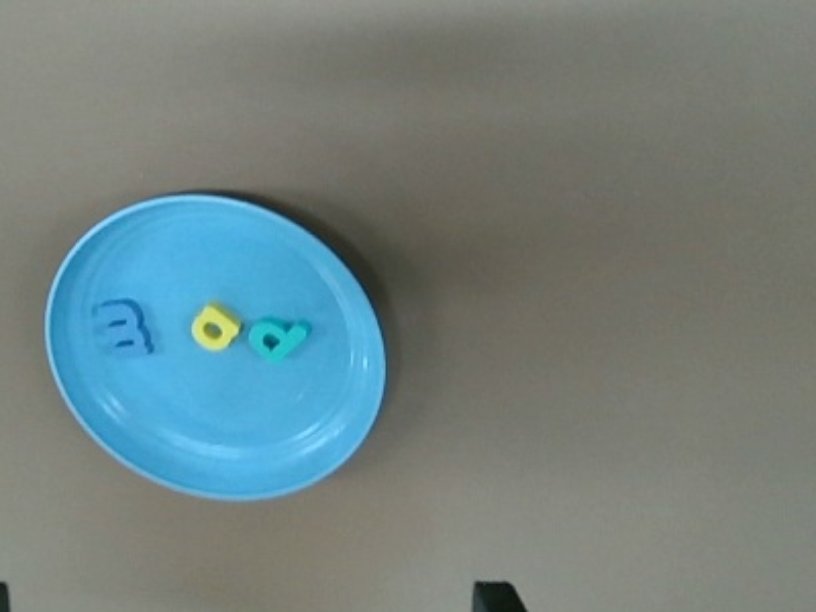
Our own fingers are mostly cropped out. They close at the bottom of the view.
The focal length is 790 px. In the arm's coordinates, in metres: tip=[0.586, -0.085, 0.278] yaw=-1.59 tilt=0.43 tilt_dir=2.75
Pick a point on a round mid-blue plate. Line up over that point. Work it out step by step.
Round mid-blue plate: pixel (227, 445)
Where the gripper would land: (361, 168)
Gap right in the image ≈ -0.079 m
Gap up in the image ≈ -0.177 m
Image right, in the arm's axes = (cos(yaw), sin(yaw)) = (cos(-1.59), sin(-1.59)) = (-0.019, -1.000)
Image up, in the arm's axes = (-sin(yaw), cos(yaw)) = (1.000, -0.019)
Move = gap right × image right + gap up × image up = -0.079 × (-0.019, -1.000) + (-0.177) × (1.000, -0.019) = (-0.175, 0.082) m
Goal = tip + move = (0.586, -0.085) + (-0.175, 0.082) = (0.411, -0.003) m
Distance to move = √((-0.175)² + 0.082²) = 0.193 m
Lined up before the move (within 0.02 m)? 0.193 ≥ 0.02, so no
